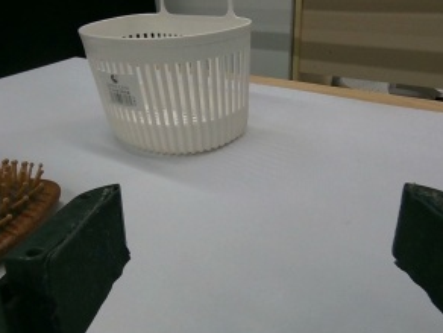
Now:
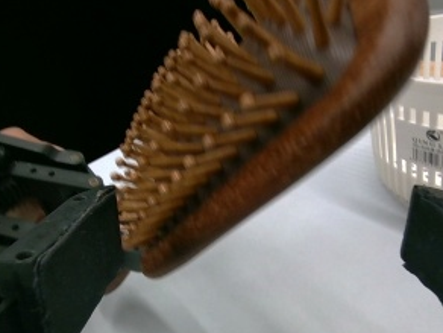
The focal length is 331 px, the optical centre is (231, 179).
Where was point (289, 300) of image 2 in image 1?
hidden
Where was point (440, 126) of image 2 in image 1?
[115, 71]
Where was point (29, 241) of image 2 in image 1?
on the gripper
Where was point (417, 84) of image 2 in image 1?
[98, 39]
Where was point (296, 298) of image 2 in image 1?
hidden
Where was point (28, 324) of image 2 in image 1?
on the gripper
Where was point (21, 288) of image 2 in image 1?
on the gripper
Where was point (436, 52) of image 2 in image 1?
[155, 40]
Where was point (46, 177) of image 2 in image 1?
out of view
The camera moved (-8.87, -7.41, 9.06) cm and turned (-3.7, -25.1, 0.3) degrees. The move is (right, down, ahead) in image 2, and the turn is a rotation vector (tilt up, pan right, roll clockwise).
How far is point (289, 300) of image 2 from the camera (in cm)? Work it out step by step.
In image 1: hidden, so can't triangulate
Depth by eye ≈ 20.6 cm
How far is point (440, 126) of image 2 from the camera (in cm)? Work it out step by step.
In image 1: (115, 71)
Lens distortion: small
Without the rotation = (115, 71) rotated by (3.7, 25.1, -0.3) degrees = (263, 53)
Disparity in x = 263 − 440 = -177 px
Pixels from centre = 263 − 231 = 32 px
Depth = (focal length × move right − pixels from centre × move ahead) ÷ disparity = (331 × (-8.87) − 32 × 9.06) ÷ (-177) = (-2935.97 − 289.92) ÷ (-177) = -3225.89 ÷ (-177) = 18.2 cm
